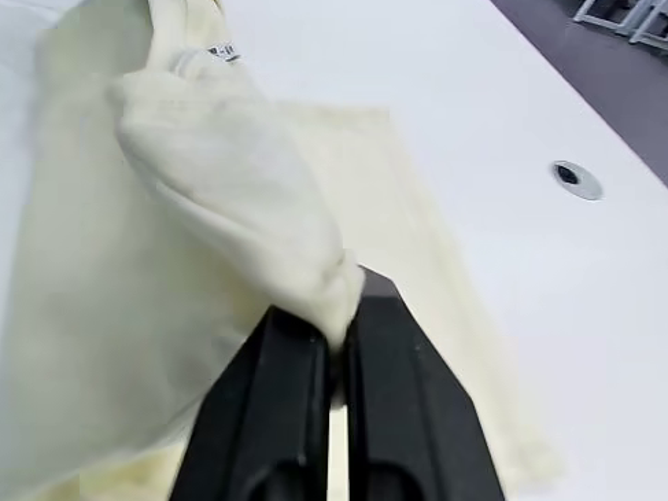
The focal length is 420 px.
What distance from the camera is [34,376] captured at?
6.32 inches

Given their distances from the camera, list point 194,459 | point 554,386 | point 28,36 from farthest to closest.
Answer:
point 28,36, point 554,386, point 194,459

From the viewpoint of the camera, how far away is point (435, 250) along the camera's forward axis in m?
0.274

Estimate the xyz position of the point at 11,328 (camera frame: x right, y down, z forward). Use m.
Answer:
(-0.132, 0.032, 0.173)

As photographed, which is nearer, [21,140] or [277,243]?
[277,243]

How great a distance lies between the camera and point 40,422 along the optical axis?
151 mm

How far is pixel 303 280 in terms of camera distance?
0.230ft

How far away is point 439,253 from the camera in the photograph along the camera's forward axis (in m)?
0.273

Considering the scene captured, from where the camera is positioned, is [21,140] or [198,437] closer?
[198,437]

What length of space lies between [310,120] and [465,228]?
0.481 feet

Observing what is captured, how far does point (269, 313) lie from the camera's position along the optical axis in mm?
70

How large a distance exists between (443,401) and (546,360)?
213 mm

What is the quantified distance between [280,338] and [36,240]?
0.606 ft

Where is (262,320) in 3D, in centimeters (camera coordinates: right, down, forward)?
(-1.2, 1.2, 6.9)

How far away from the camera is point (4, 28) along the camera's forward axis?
0.310 metres

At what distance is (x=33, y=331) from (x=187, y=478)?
15.4cm

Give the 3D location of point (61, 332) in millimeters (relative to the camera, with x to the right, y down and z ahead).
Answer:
(-110, 33, 171)

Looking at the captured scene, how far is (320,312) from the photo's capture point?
2.68 inches

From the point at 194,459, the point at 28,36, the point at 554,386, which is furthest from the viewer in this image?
the point at 28,36

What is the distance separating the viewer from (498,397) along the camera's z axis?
0.714 feet

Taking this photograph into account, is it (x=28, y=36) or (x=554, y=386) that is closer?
(x=554, y=386)

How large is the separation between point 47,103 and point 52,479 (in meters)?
0.216

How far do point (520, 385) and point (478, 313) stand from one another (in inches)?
1.77
